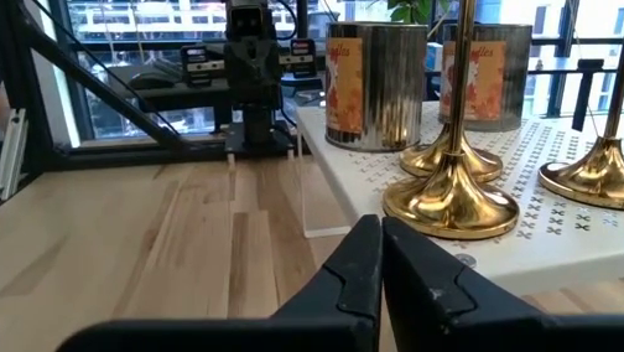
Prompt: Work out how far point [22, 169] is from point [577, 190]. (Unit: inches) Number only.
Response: 30.8

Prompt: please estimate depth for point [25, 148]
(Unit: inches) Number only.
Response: 27.2

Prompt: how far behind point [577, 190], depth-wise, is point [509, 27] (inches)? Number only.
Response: 4.3

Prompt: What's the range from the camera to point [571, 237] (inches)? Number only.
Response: 6.7

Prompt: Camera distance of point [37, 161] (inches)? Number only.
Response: 27.7

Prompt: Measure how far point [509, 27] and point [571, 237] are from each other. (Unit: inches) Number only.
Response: 8.4

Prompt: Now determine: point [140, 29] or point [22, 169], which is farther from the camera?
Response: point [140, 29]

